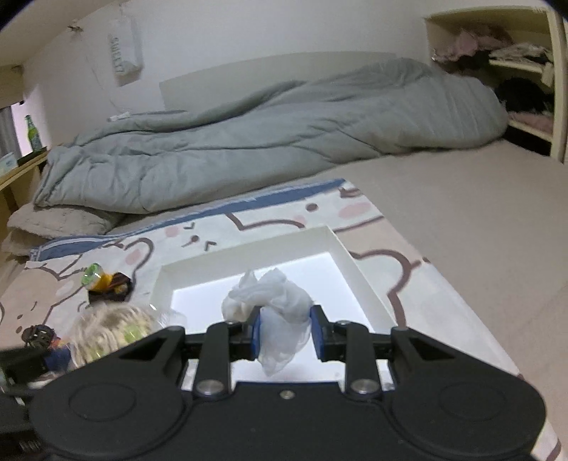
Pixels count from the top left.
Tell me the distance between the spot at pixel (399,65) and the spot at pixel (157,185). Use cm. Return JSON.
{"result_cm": 109.4}

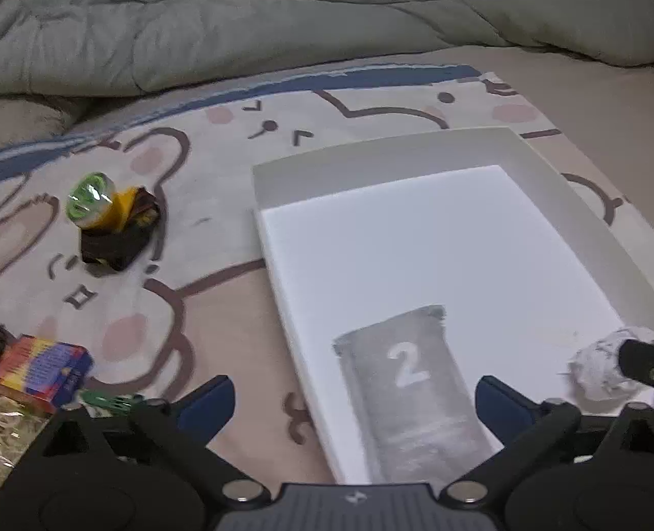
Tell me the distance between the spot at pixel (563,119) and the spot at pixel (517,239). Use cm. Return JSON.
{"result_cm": 32.9}

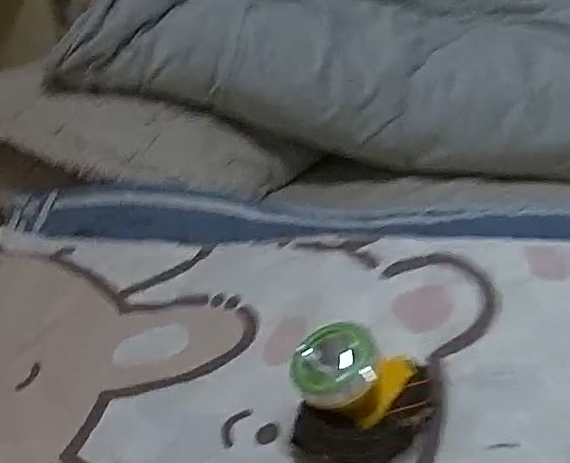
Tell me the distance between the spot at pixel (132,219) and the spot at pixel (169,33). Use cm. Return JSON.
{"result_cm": 20.4}

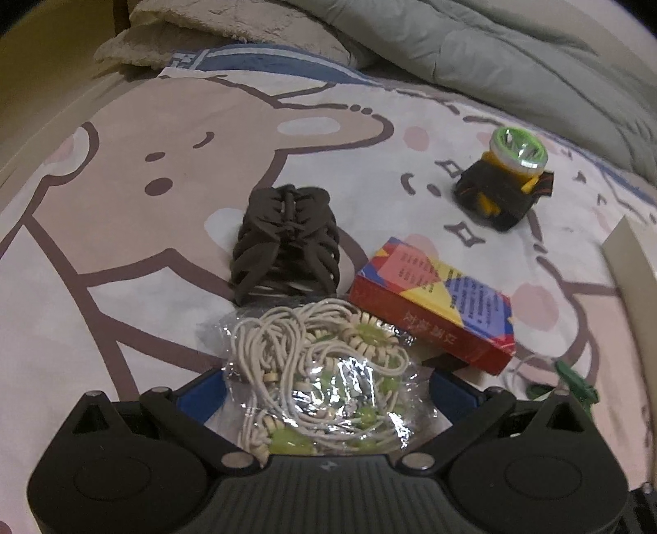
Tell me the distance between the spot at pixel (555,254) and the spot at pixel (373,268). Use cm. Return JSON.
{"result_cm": 19.2}

